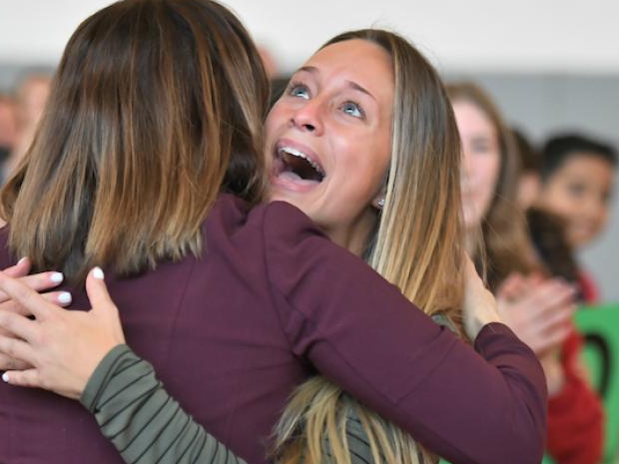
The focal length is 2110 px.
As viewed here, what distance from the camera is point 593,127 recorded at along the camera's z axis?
8809 millimetres

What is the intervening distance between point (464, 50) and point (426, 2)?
0.26 m

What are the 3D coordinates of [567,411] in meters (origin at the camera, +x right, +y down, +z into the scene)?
(0.62, 0.43, 5.09)

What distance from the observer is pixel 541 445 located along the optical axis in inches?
104

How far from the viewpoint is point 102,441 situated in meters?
2.56

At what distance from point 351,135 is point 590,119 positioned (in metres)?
5.78

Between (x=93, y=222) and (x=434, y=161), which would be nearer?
(x=93, y=222)

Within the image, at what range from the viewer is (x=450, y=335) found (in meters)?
2.58

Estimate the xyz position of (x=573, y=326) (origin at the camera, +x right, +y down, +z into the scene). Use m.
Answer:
(0.72, 0.26, 5.77)

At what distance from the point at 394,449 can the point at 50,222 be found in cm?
52

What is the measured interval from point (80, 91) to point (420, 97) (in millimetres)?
654

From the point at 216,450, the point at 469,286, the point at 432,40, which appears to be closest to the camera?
the point at 216,450

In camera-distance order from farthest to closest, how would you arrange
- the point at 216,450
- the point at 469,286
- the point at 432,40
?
the point at 432,40
the point at 469,286
the point at 216,450

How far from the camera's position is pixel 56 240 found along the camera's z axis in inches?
104

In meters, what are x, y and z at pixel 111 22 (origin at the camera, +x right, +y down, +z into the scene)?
(-0.26, -0.27, 2.77)

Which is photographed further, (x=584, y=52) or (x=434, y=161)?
(x=584, y=52)

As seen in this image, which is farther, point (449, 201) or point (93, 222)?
point (449, 201)

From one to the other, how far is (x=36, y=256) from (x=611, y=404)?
4.23 meters

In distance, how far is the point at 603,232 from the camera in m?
8.81

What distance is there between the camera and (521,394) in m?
2.62

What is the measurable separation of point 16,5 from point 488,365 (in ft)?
20.5

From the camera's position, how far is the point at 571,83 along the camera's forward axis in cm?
882

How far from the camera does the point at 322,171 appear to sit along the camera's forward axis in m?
3.15
